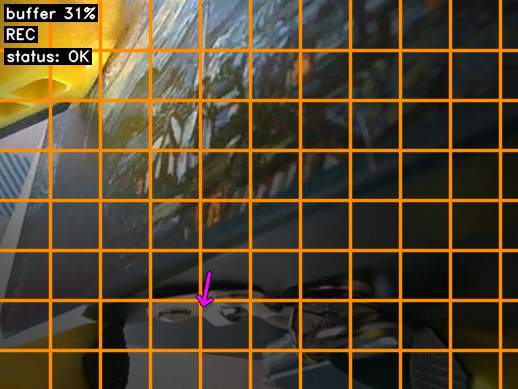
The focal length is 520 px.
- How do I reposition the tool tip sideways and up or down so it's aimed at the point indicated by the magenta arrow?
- 1.0 cm to the left; 1.8 cm up
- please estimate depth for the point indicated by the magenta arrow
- around 7.7 cm
